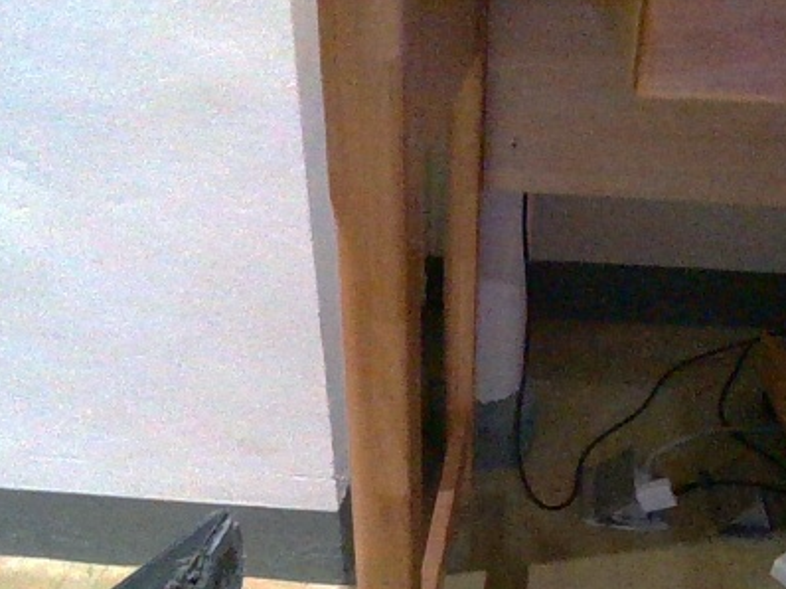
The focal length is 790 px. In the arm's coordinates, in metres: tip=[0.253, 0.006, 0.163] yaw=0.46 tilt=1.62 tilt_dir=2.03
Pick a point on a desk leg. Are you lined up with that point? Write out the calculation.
Desk leg: pixel (376, 394)
Where the gripper would land if lowered vertically: below the image
Offset right in the image ≈ -0.061 m
Offset up in the image ≈ 0.294 m
Image right, in the arm's axes = (cos(yaw), sin(yaw)) = (cos(0.46), sin(0.46)) = (0.896, 0.444)
Image up, in the arm's axes = (-sin(yaw), cos(yaw)) = (-0.444, 0.896)
Move = offset right × image right + offset up × image up = -0.061 × (0.896, 0.444) + 0.294 × (-0.444, 0.896) = (-0.185, 0.236) m
Goal = tip + move = (0.253, 0.006) + (-0.185, 0.236) = (0.068, 0.242) m
Distance to move = √((-0.185)² + 0.236²) = 0.300 m
Lined up (within 0.02 m)? 0.300 ≥ 0.02, so no
